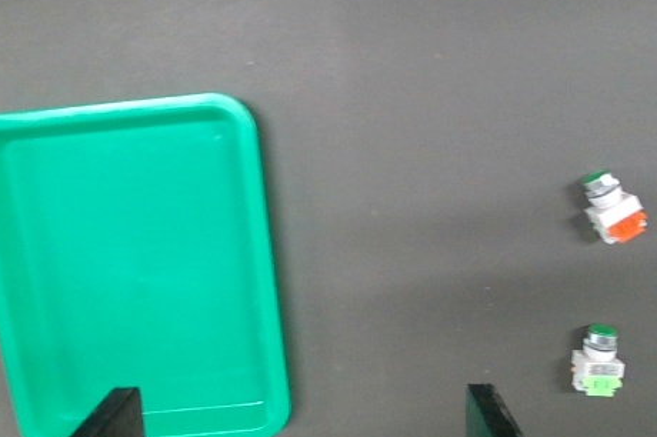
1. If the grey orange-ended button at 616,212 must leave the photo by the nearest side, which way does it travel, right or left?
(1) right
(2) left
(1)
2. When a scanner sweeps this picture from top to bottom, does it reach the grey orange-ended button at 616,212 later than the grey green-ended button at 599,362?
(1) no
(2) yes
(1)
3. If a spotlight crossed the photo starting at the left edge, would it light the green tray at 122,263 before or after lighting the centre?
(1) after
(2) before
(2)
